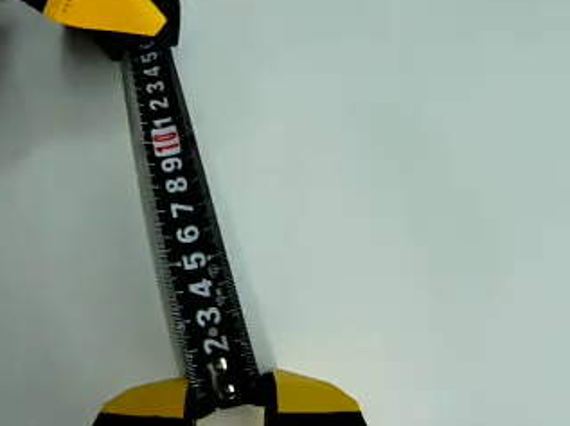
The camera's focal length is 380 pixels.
What's the grasp width for the black tape measure near (196, 281), in centimeters? Just the number.
2.1

